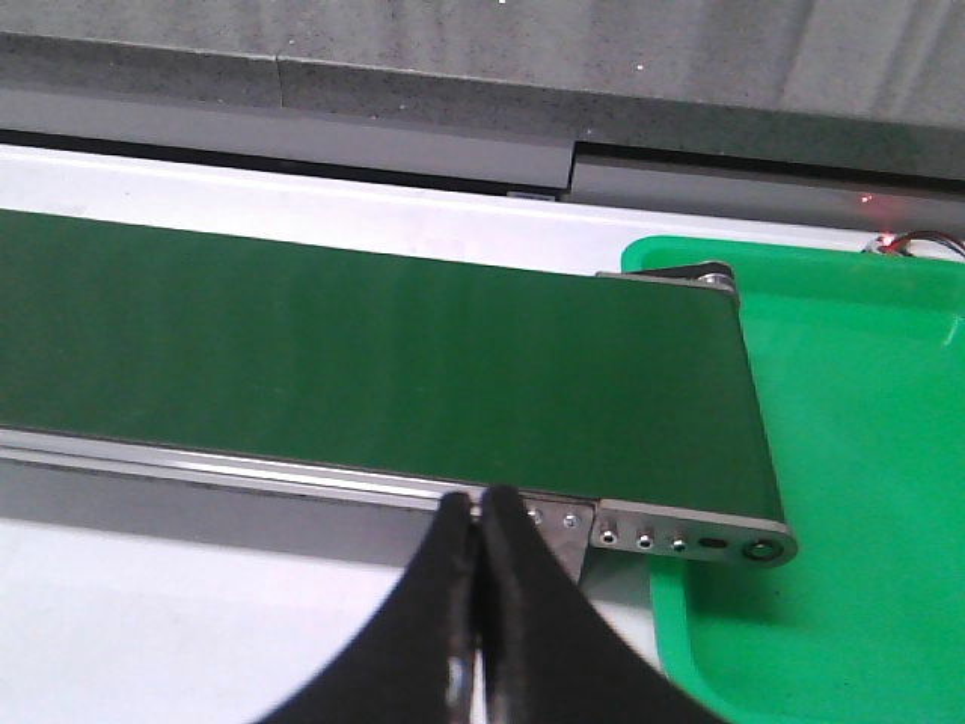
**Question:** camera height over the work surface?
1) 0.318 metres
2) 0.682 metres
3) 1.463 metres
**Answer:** 1)

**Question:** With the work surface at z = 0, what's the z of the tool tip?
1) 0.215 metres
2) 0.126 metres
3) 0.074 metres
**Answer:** 1)

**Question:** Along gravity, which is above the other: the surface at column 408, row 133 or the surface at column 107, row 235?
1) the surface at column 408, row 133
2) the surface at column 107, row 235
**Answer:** 2)

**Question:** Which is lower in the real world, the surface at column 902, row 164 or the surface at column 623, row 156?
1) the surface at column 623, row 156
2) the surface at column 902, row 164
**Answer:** 1)

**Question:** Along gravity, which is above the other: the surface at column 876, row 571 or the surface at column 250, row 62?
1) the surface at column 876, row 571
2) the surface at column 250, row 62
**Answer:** 2)

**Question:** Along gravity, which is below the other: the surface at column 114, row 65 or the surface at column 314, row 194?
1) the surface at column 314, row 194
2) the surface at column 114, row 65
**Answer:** 1)

